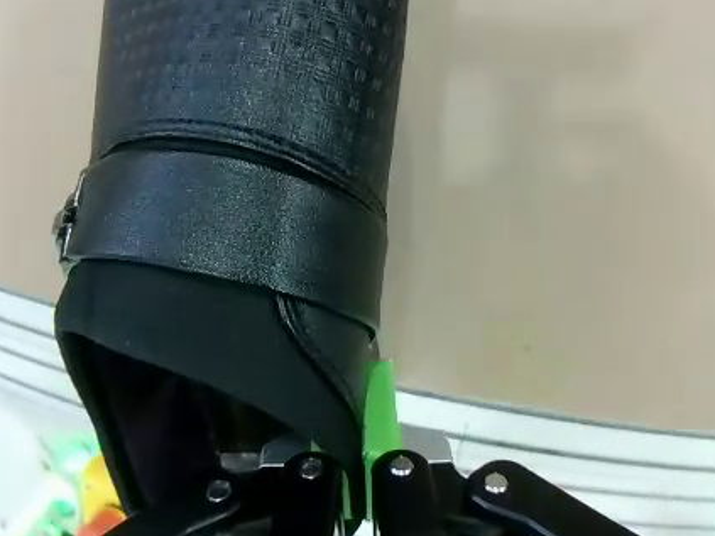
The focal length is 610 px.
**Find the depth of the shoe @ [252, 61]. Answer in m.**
0.104

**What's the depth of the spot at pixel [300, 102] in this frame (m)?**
0.106

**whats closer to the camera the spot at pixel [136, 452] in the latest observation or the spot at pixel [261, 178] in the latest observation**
spot at pixel [261, 178] in the latest observation

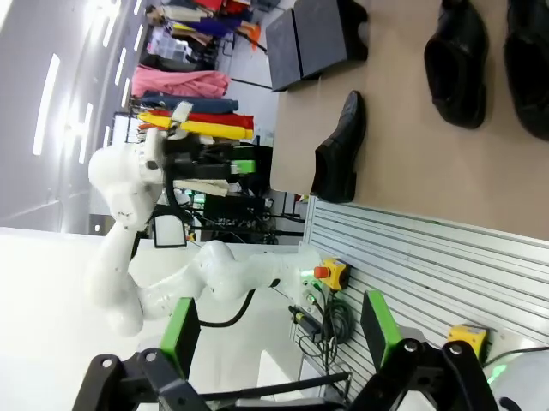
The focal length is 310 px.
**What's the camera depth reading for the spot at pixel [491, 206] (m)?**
0.401

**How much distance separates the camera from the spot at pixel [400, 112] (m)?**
0.590

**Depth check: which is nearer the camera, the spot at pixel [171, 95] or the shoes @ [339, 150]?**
shoes @ [339, 150]

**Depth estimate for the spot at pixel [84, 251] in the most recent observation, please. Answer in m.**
1.015

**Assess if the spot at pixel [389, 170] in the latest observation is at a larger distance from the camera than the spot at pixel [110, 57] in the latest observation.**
Nope

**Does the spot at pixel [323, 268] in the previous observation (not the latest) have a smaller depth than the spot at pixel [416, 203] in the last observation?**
Yep

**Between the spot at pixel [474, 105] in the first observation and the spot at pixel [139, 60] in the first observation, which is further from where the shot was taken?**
spot at pixel [474, 105] in the first observation

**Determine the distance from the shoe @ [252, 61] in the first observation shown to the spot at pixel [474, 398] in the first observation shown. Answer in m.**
0.212

